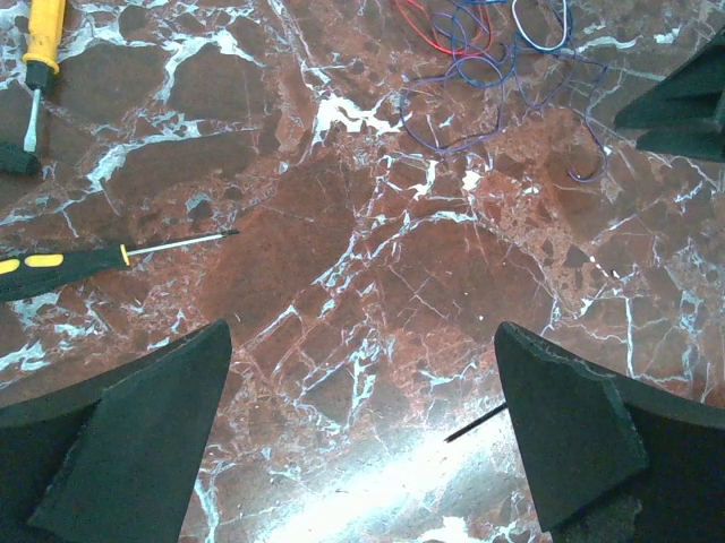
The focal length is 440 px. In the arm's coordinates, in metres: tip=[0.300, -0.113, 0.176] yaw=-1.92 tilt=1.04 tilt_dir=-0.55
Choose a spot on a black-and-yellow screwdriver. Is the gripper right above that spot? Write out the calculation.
Black-and-yellow screwdriver: pixel (28, 276)
Where the gripper would land: (273, 329)
Gap right in the image ≈ -0.147 m
Gap up in the image ≈ 0.030 m
Image right, in the arm's axes = (cos(yaw), sin(yaw)) = (cos(-1.92), sin(-1.92)) = (-0.342, -0.940)
Image up, in the arm's axes = (-sin(yaw), cos(yaw)) = (0.940, -0.342)
Move = gap right × image right + gap up × image up = -0.147 × (-0.342, -0.940) + 0.030 × (0.940, -0.342) = (0.078, 0.128) m
Goal = tip + move = (0.300, -0.113) + (0.078, 0.128) = (0.378, 0.015) m
Distance to move = √(0.078² + 0.128²) = 0.150 m
Lined up (within 0.02 m)? 0.150 ≥ 0.02, so no
